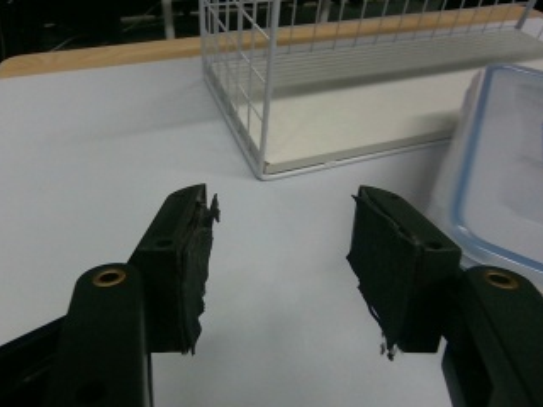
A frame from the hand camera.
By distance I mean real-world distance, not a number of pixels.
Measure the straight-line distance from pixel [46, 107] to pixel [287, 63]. 21.8 cm.
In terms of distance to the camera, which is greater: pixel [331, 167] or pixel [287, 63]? Pixel [287, 63].
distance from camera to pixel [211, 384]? 16.6 cm.
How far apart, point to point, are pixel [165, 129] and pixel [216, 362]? 18.7 cm.
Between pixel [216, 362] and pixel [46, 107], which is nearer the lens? Pixel [216, 362].
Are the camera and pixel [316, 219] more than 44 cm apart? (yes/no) No.
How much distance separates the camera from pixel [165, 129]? 28.8 cm.
